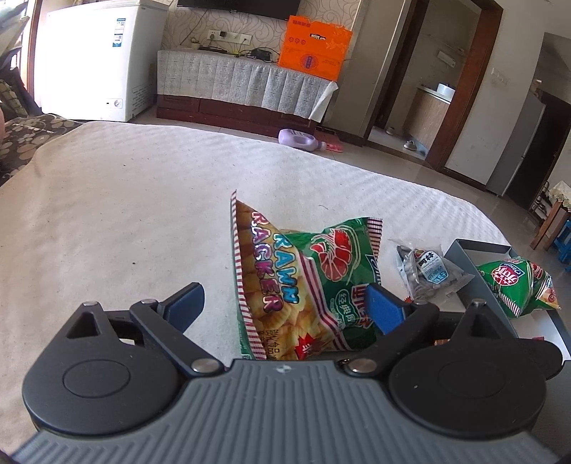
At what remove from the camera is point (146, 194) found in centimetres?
26.3

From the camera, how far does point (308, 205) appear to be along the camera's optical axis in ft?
1.07

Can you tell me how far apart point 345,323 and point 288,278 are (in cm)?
4.2

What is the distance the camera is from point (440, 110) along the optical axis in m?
2.56

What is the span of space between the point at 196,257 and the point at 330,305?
0.13 metres

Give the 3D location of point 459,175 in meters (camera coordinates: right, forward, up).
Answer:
(1.947, 2.492, 0.535)

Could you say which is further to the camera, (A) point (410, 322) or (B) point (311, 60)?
(B) point (311, 60)

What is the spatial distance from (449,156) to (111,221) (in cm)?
295.0

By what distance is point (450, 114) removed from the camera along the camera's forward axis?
7.279ft

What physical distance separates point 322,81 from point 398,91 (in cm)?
218.2

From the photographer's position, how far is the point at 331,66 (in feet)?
4.90

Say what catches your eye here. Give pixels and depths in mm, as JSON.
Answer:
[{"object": "prawn cracker bag", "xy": [307, 282], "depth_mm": 124}]

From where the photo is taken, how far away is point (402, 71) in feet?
9.48

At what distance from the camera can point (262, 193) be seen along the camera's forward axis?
317 millimetres

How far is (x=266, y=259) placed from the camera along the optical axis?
125 millimetres

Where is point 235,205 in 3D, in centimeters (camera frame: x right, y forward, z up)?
(-2.5, 13.3, 0.9)

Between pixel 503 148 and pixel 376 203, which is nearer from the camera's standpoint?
pixel 376 203

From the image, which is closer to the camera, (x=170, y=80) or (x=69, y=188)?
(x=69, y=188)
